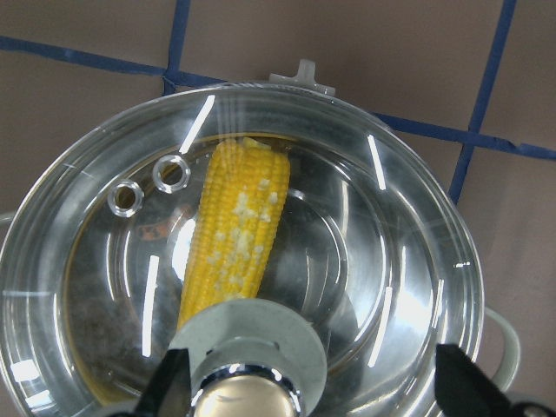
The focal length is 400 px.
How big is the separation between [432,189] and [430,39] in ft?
0.519

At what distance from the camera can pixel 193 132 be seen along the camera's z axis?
210 mm

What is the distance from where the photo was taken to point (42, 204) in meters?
0.197

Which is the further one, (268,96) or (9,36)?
(9,36)

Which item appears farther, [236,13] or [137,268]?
[236,13]

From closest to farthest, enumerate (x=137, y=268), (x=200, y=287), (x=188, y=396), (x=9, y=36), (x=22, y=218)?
(x=188, y=396) < (x=22, y=218) < (x=200, y=287) < (x=137, y=268) < (x=9, y=36)

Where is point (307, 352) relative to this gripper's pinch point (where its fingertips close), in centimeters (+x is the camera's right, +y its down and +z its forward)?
(0.0, 0.4, 1.3)

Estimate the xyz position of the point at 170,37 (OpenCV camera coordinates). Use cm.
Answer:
(-8.2, -12.8, 30.2)

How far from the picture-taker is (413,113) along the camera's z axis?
12.54 inches

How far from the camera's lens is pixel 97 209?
21.7cm

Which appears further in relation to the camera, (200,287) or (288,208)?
(288,208)

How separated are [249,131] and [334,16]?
0.145 m

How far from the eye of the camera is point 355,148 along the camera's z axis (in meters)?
0.213

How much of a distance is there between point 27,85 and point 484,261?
1.298 feet

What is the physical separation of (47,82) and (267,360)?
0.906ft

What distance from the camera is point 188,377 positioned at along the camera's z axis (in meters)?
0.143

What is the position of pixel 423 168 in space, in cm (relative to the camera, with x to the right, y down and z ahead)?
(7.4, -2.0, 20.8)

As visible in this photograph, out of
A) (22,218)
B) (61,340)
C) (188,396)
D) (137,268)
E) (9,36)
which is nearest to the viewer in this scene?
(188,396)

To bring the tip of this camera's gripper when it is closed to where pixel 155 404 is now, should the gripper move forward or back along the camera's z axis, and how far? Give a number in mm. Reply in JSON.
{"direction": "back", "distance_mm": 50}

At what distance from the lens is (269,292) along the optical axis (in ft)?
1.010

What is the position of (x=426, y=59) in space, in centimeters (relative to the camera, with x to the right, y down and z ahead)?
(11.2, -11.4, 31.0)

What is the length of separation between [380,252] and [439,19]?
0.182 metres

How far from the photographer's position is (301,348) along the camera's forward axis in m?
0.173

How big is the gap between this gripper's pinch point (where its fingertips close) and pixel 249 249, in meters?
0.099

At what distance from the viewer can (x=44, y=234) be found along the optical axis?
0.203 meters

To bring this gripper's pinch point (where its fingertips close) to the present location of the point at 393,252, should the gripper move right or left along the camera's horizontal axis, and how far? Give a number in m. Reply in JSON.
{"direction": "right", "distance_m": 0.063}

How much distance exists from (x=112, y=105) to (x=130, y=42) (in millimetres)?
49
